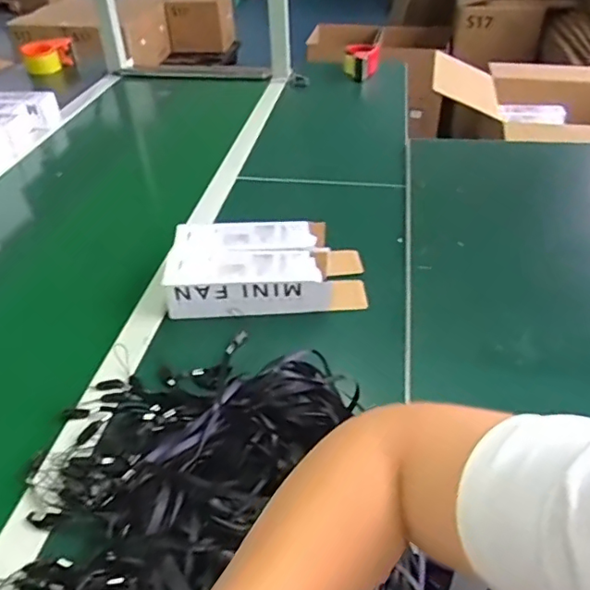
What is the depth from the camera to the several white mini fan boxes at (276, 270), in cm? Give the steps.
Edge pixels: (162, 274), (362, 264)
True size parallel to the image plane ≈ 25.5 cm
Size in the image = √((362 - 162)² + (274 - 264)²) = 200 px
Focal length ≈ 550 px
Distance from the camera = focal length × true size / size in the image = 550 × 25.5 / 200 = 70.1 cm
